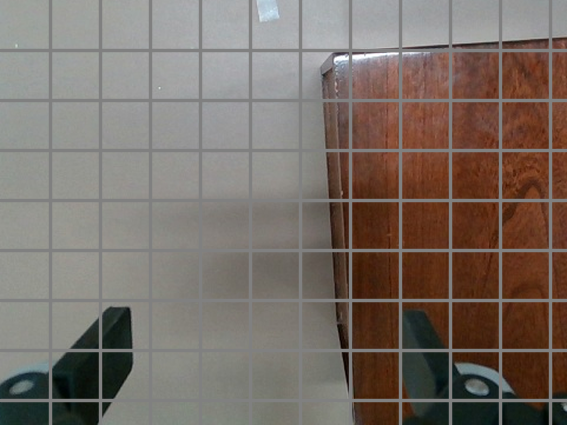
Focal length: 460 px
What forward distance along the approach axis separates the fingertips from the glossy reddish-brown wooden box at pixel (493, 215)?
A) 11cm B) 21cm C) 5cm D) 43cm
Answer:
B) 21cm
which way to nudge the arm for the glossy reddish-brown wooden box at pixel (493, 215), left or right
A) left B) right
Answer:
B) right
